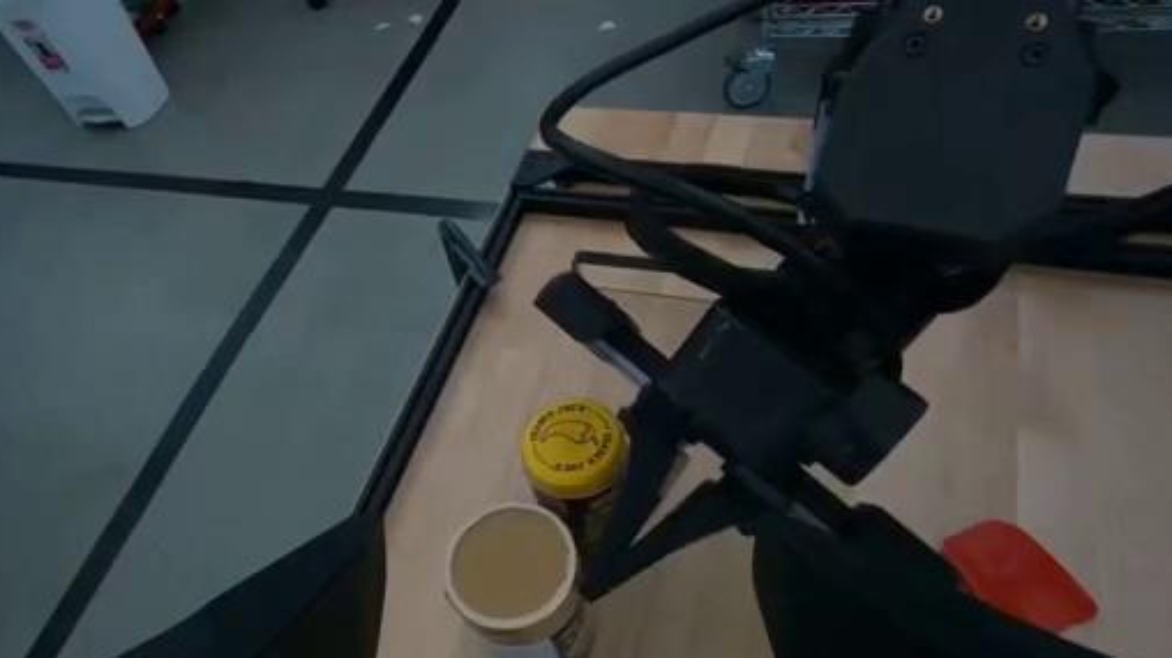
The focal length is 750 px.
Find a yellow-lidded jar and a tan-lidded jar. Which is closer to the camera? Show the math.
Yellow-lidded jar: pixel (575, 442), depth ≈ 34.8 cm
Tan-lidded jar: pixel (513, 596), depth ≈ 31.2 cm
Comparison: 31.2 < 34.8
Closer: tan-lidded jar
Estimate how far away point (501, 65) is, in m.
2.465
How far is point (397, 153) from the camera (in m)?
2.279
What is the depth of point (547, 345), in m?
0.717
